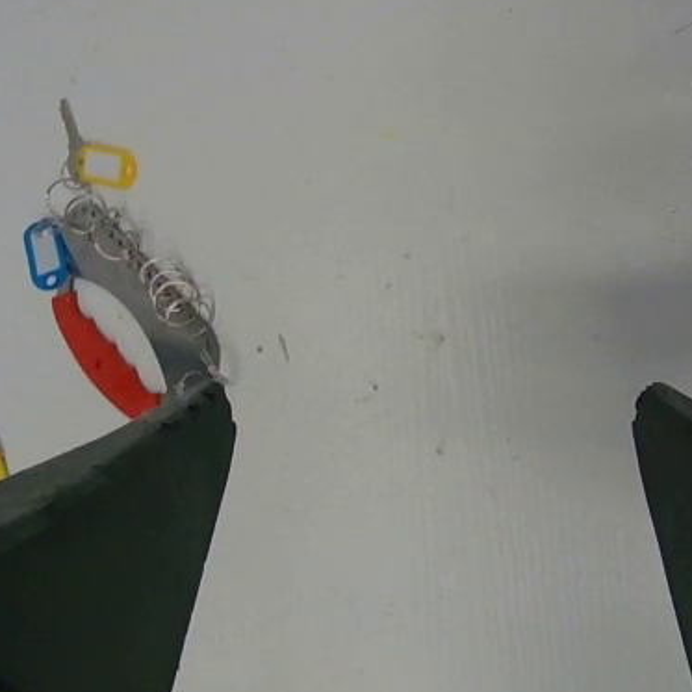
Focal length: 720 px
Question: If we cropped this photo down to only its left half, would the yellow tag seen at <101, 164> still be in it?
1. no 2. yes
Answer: 2

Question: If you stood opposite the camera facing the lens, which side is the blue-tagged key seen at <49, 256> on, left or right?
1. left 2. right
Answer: 2

